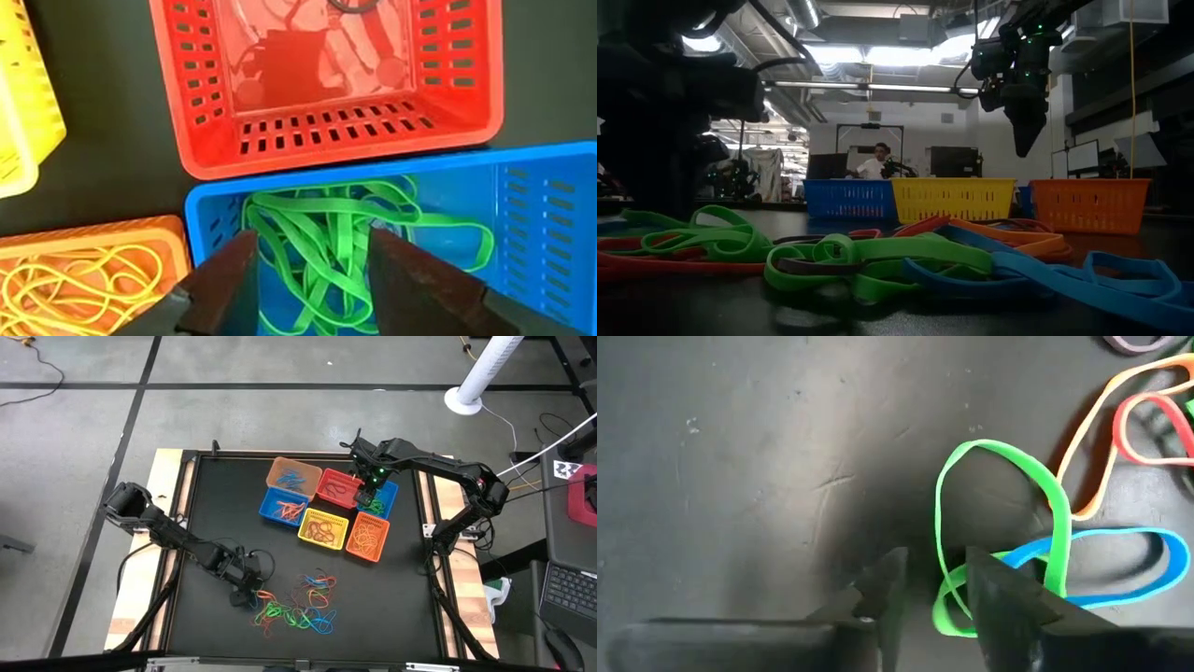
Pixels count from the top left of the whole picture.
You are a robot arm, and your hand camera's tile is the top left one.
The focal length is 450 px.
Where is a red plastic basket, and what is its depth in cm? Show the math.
Position in the image: (459, 54)
Opposite edges: (161, 55), (502, 46)
Size in the image = √((502 - 161)² + (55 - 46)²) = 341 px
Real size ≈ 11.5 cm
Depth = focal length × real size / size in the image = 450 × 11.5 / 341 = 15.2 cm
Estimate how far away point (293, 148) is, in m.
0.167
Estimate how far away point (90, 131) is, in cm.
22.1
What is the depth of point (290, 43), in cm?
20.3
